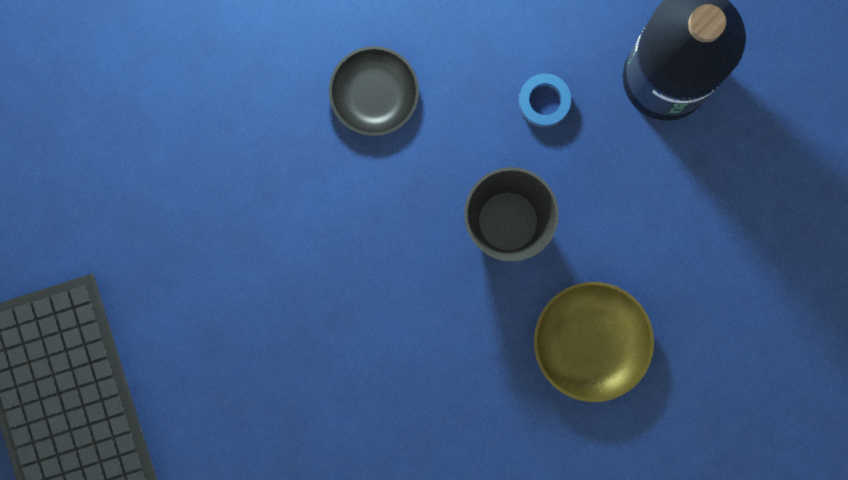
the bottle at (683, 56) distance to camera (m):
1.9
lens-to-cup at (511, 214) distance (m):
2.1
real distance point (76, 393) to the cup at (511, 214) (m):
0.5
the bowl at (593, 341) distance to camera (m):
2.1
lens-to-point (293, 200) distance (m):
2.1
